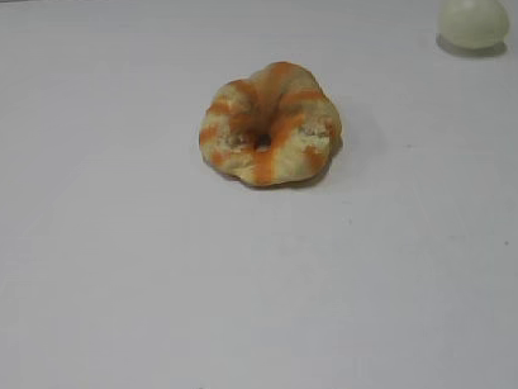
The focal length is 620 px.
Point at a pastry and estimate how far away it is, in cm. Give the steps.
Location: (270, 123)
Opposite edges: (203, 162), (333, 103)
Span in the image = sqrt((333 - 203)^2 + (162 - 103)^2) = 143 px
Real span ≈ 9.7 cm
Distance from the camera = focal length * real span / span in the image = 620 * 9.7 / 143 = 42.1 cm
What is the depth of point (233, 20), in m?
0.56
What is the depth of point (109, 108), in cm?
48.9
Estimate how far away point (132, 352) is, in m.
0.35
